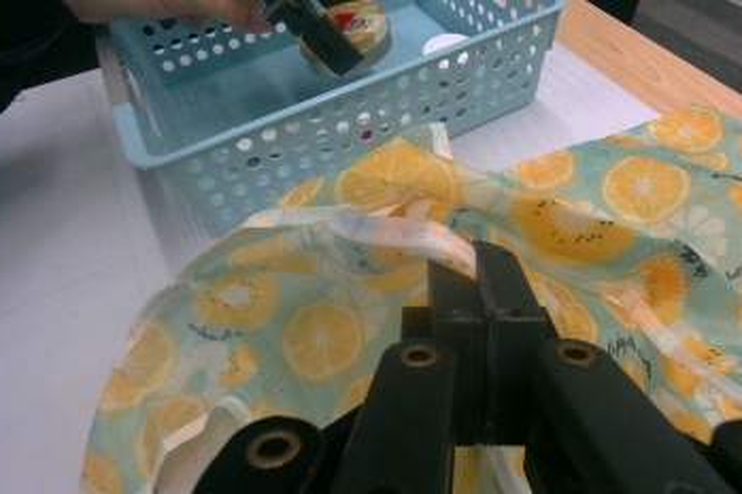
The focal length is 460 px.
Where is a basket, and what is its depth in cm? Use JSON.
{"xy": [243, 105], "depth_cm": 39.1}
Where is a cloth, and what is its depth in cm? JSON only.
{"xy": [732, 258], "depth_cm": 26.8}
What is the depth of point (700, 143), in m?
0.33
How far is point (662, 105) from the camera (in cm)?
39.4
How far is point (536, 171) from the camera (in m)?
0.32
